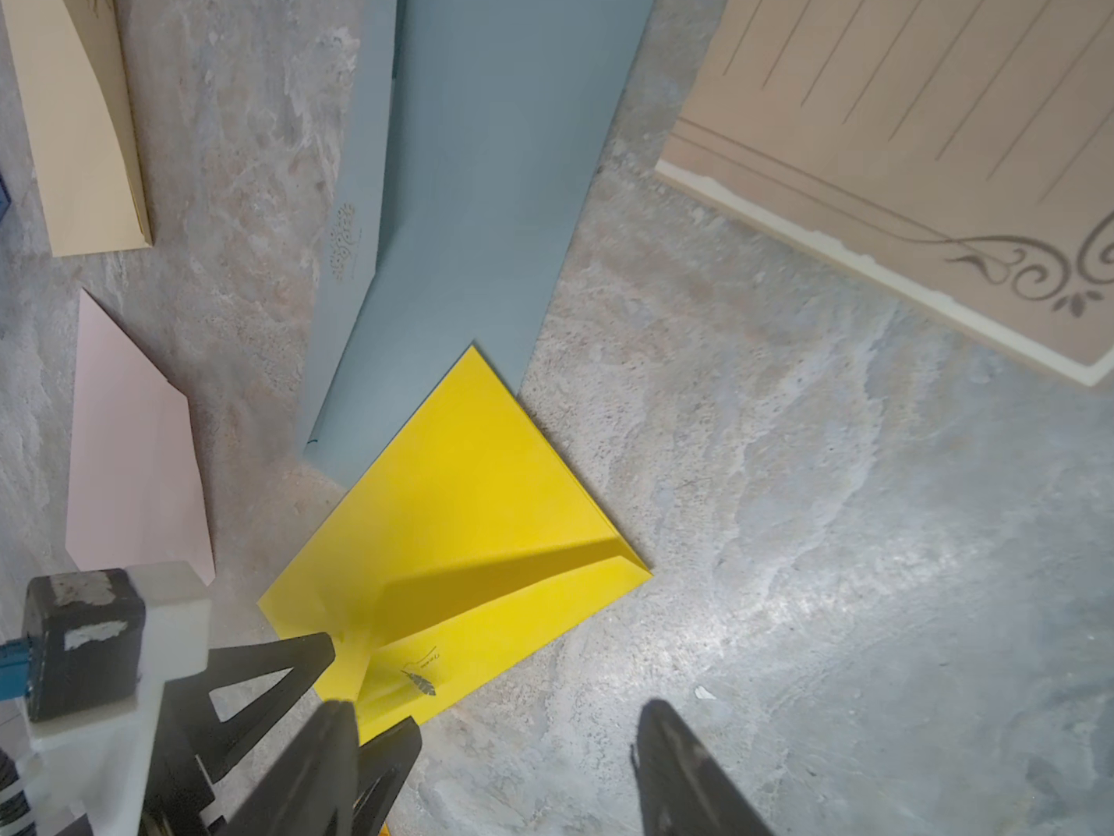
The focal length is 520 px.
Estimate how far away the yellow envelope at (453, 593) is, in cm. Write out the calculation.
True size ≈ 11.0 cm
Opposite edges: (362, 476), (510, 666)
Apparent size = sqrt((510 - 362)^2 + (666 - 476)^2) = 241 px
Depth = focal length * true size / apparent size = 520 * 11.0 / 241 = 23.7 cm
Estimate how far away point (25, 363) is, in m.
0.409
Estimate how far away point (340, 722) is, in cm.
8.6
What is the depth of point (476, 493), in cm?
23.3
